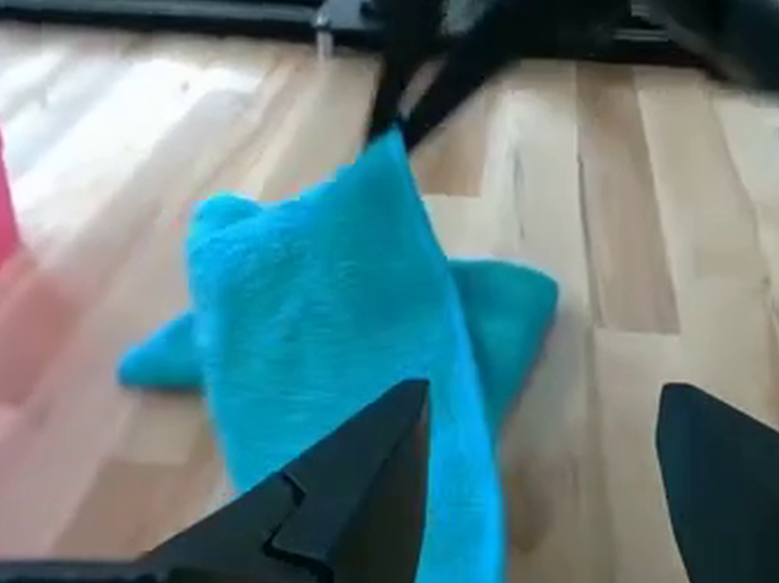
Tell the distance of the fingers tips to the teal microfiber towel at [303, 298]. around 4.9 inches
